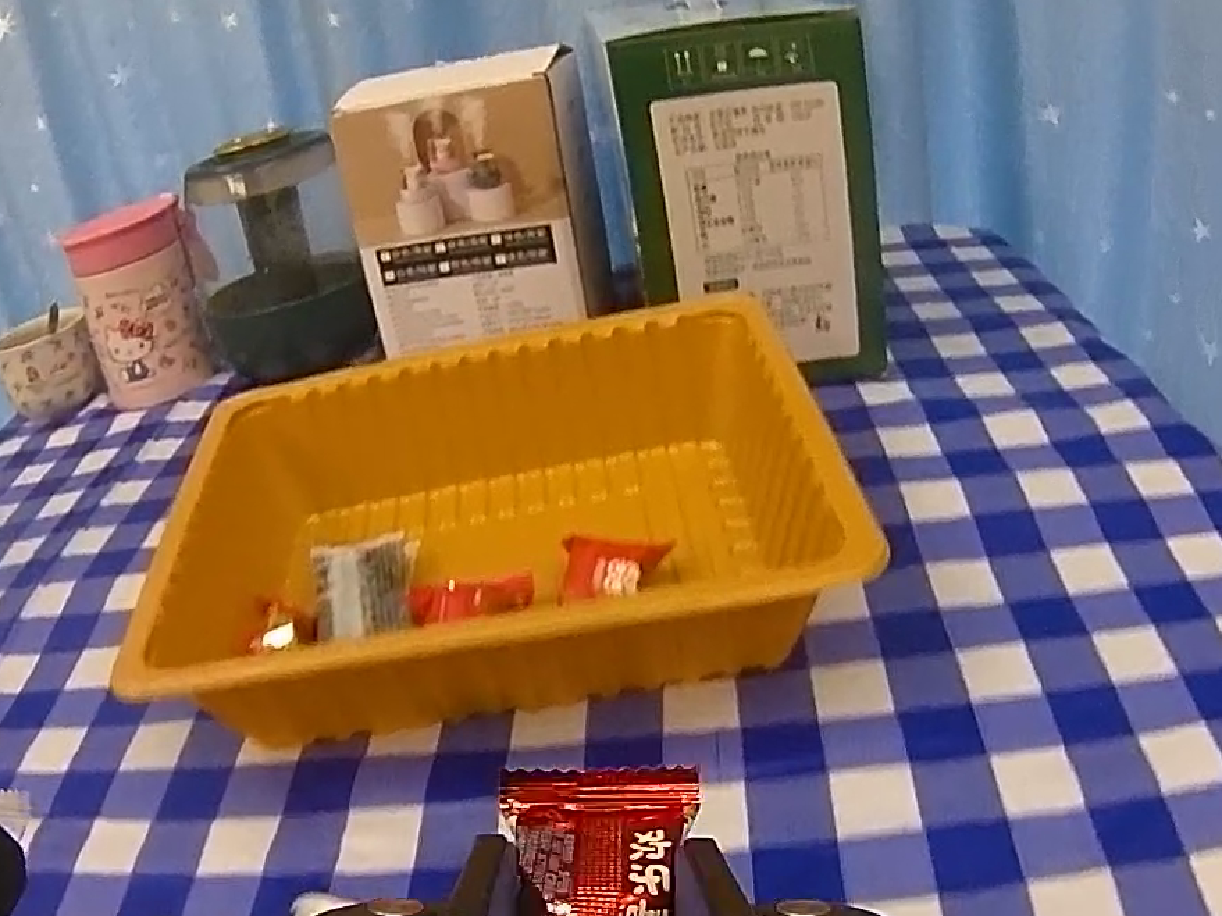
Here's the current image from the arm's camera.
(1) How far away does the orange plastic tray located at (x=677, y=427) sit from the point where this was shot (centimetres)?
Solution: 50.2 cm
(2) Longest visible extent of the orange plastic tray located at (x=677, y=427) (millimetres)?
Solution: 273 mm
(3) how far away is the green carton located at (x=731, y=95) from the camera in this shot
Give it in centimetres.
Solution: 45.6 cm
